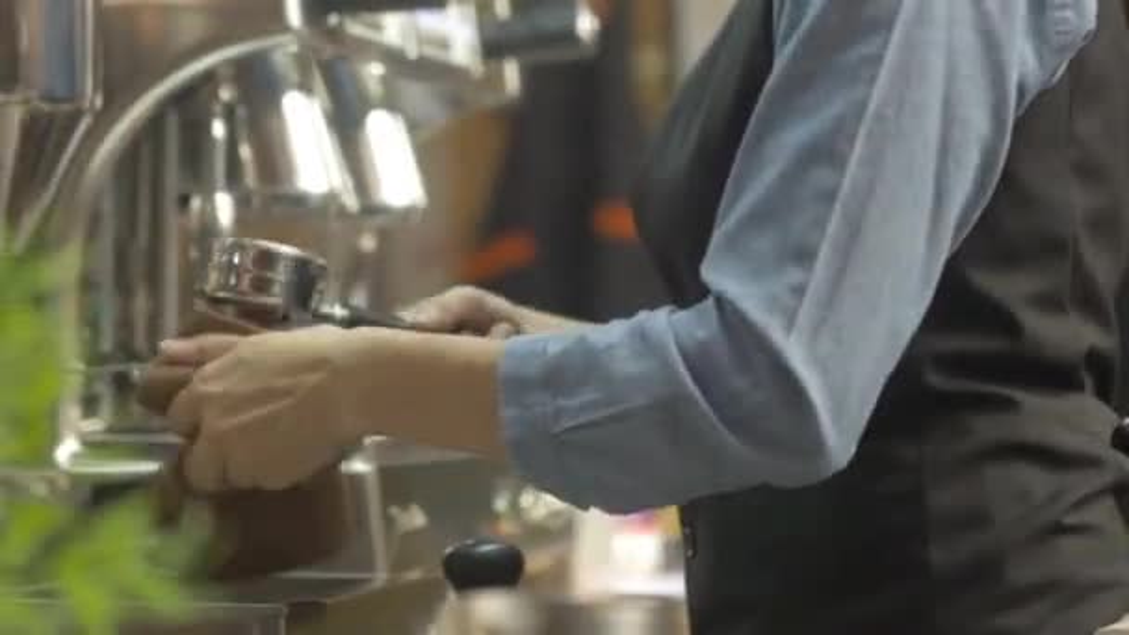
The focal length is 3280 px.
Please compute the straight-line distance between the shirt cuff at 535,418 and the black knob at 483,565. Measure in m.
0.22
Report the depth value at the black knob at 483,565. Measure in m.
2.02
Can u tell how long the black knob at 483,565 is
Measure in m.
0.05
what depth is the shirt cuff at
Measure in m.
1.83
